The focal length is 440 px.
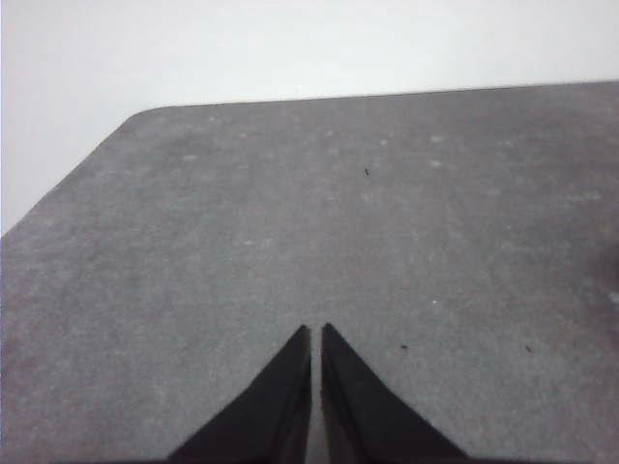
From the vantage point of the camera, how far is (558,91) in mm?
661

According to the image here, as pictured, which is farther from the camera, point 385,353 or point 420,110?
point 420,110

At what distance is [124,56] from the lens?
2.125 feet

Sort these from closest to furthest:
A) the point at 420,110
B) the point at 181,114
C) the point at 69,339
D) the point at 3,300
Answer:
1. the point at 69,339
2. the point at 3,300
3. the point at 420,110
4. the point at 181,114

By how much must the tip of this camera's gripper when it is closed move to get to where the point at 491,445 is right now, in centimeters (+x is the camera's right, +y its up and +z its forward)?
(8.5, -7.4, 9.3)

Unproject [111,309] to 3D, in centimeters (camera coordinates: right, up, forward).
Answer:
(-14.5, -5.5, 31.2)

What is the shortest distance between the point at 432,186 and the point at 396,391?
0.246 m

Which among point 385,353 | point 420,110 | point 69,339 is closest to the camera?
point 385,353

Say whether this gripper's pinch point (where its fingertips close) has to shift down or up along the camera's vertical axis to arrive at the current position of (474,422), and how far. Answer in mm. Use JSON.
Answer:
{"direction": "down", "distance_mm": 68}

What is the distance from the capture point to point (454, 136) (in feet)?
1.770

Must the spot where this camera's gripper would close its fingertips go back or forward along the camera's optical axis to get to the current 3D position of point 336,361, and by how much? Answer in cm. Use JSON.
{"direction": "back", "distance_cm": 2.5}

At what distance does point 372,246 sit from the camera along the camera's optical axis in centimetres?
35.9

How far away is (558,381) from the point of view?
244mm

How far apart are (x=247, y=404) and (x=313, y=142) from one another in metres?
0.491

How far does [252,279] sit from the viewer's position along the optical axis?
331 mm

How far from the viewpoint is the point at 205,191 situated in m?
0.454

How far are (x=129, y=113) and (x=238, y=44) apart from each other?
0.670ft

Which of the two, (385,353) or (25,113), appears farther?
(25,113)

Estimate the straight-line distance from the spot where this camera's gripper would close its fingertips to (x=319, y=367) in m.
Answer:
0.145

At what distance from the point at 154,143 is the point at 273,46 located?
227mm

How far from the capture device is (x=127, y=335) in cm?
29.0

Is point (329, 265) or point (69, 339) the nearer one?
point (69, 339)

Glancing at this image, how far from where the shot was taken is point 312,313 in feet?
0.977

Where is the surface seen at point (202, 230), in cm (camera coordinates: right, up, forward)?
(-10.2, 0.2, 39.1)

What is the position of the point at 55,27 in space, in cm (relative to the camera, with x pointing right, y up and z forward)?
(-37.0, 29.1, 62.4)

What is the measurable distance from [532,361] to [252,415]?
0.228 m

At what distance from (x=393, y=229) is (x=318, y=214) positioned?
0.071 m
